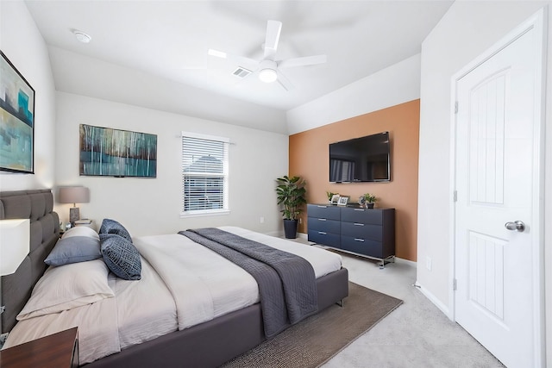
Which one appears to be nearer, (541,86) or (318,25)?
(541,86)

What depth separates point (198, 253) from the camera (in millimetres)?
2291

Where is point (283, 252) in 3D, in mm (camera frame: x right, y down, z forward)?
(72, 671, 2305)

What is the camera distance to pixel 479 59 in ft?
5.90

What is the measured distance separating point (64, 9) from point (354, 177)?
4.36 meters

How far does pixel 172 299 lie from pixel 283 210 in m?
4.38

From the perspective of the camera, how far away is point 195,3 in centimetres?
216

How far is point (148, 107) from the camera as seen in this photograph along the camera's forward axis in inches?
153

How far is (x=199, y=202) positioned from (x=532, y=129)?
4466 millimetres

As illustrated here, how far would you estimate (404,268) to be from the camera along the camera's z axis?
3494mm

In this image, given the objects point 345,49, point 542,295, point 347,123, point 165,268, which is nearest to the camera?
point 542,295

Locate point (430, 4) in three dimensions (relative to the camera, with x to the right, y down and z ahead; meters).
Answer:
(1.45, -1.68, 2.19)

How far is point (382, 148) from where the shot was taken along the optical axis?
3928mm

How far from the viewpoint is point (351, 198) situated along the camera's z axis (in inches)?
179

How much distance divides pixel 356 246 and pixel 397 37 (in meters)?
2.95

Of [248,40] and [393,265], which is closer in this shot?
[248,40]

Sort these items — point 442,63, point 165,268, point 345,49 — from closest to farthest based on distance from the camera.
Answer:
point 165,268 < point 442,63 < point 345,49

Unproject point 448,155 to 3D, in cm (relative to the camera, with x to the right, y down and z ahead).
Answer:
(164, -27, 222)

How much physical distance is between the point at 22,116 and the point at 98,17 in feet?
4.02

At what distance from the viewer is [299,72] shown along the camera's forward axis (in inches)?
137

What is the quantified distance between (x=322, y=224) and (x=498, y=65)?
3298 millimetres

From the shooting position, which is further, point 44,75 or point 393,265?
point 393,265

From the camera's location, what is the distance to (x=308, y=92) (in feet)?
13.9
